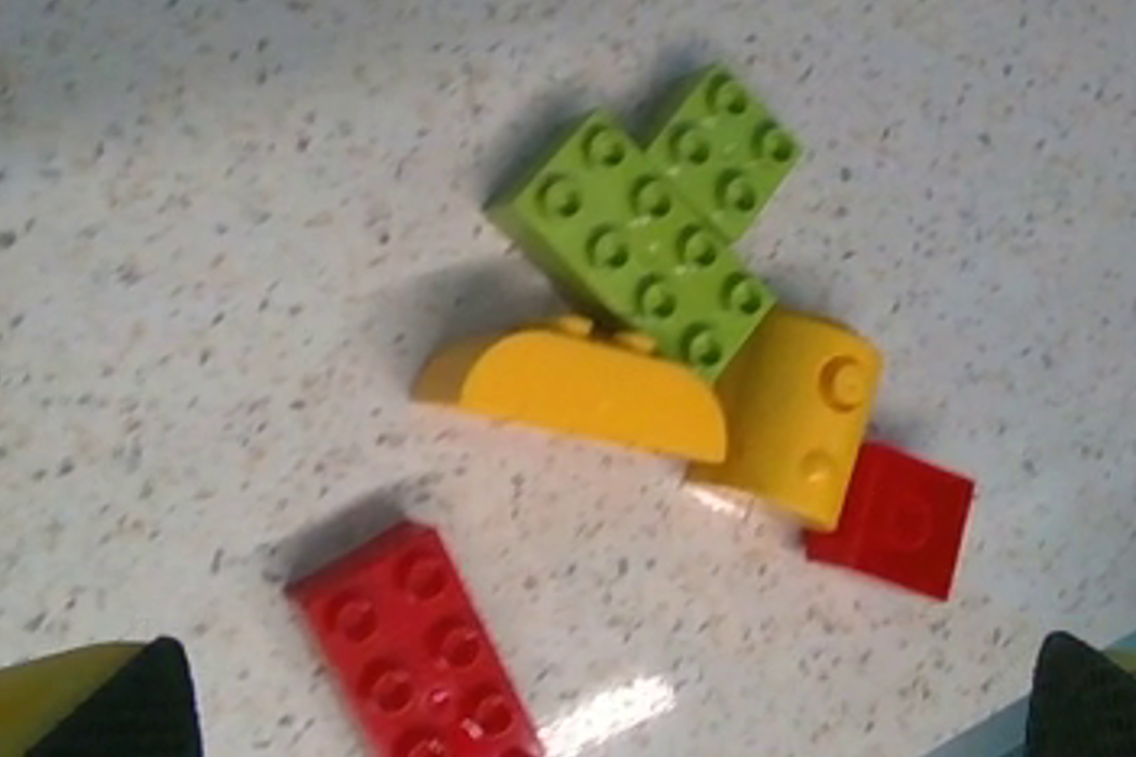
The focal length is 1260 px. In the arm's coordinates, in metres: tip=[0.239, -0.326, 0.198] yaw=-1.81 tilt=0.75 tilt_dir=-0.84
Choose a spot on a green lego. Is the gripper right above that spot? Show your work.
Green lego: at (593, 211)
Where the gripper would land: (196, 513)
Error right in the picture ≈ 0.080 m
Error up in the picture ≈ 0.066 m
Picture right, in the arm's axes = (cos(yaw), sin(yaw)) = (cos(-1.81), sin(-1.81)) = (-0.237, -0.972)
Picture up, in the arm's axes = (-sin(yaw), cos(yaw)) = (0.972, -0.237)
Move = error right × picture right + error up × picture up = 0.080 × (-0.237, -0.972) + 0.066 × (0.972, -0.237) = (0.045, -0.093) m
New position = tip + move = (0.239, -0.326) + (0.045, -0.093) = (0.284, -0.419) m
Distance to move = √(0.045² + (-0.093)²) = 0.103 m
Lined up (within 0.02 m)? 0.103 ≥ 0.02, so no
